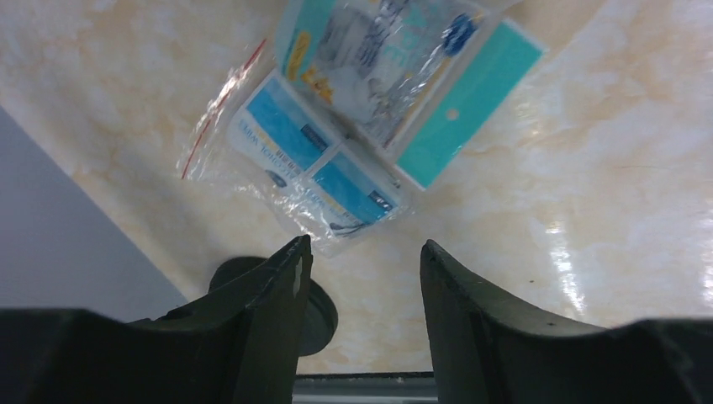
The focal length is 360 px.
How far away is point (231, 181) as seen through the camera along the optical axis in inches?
9.24

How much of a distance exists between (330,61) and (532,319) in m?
0.130

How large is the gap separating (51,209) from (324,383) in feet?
0.943

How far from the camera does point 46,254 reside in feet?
0.927

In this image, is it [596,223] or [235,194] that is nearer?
[596,223]

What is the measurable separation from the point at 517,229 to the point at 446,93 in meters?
0.096

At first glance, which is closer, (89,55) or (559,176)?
(559,176)

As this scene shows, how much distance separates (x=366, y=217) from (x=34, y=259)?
267 mm

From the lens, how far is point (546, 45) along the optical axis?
0.488 feet

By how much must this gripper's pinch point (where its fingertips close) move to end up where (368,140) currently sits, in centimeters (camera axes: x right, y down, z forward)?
(0.3, -5.0, 3.1)

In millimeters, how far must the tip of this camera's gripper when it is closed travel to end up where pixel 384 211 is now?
59

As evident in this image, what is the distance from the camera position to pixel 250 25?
17.2 centimetres

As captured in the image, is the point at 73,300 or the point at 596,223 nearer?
the point at 596,223

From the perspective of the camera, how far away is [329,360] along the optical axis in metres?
0.340

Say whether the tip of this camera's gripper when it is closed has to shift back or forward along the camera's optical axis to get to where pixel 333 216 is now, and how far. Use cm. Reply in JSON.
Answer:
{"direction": "forward", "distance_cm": 6.3}

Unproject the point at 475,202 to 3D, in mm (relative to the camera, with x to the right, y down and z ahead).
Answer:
(63, 0, 201)

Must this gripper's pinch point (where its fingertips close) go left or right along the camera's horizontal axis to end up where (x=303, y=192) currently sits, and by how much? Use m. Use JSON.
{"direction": "left", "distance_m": 0.034}

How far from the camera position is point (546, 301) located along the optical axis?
232mm

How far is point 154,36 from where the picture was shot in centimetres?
18.7

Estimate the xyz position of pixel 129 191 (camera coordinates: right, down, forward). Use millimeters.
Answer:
(-170, -8, 264)

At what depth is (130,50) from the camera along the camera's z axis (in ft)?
0.642

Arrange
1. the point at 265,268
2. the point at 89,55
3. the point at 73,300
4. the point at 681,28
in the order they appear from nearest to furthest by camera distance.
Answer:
the point at 265,268
the point at 681,28
the point at 89,55
the point at 73,300

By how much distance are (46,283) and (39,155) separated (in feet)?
0.330

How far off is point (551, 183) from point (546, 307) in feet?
0.315

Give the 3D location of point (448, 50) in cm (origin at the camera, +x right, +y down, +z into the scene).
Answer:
(3.4, -6.0, 14.3)

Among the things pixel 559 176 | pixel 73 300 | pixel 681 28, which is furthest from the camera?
pixel 73 300

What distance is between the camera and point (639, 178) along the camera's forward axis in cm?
17.2
